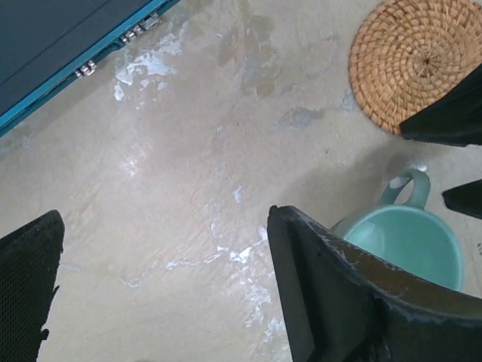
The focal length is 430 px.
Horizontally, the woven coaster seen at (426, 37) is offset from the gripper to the right.
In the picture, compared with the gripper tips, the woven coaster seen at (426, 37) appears higher.
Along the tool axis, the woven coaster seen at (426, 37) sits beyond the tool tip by 18 centimeters.
